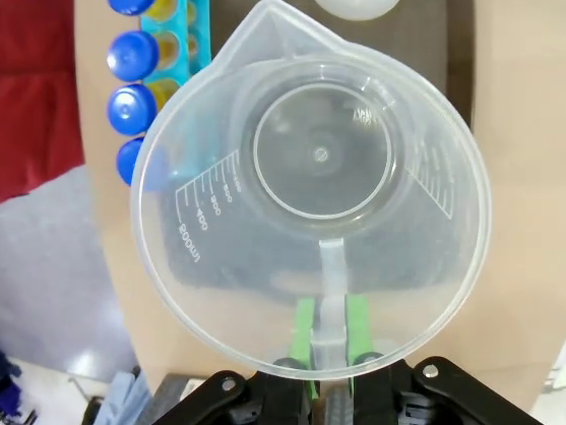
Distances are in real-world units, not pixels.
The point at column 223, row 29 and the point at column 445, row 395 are 0.316 meters apart.
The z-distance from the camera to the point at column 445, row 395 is 0.084 meters.
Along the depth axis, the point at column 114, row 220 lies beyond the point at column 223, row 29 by 0.083 meters.
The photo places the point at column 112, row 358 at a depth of 1.739 meters.
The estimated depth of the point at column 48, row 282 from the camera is 1.606 meters.
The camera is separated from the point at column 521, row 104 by 0.295 meters.
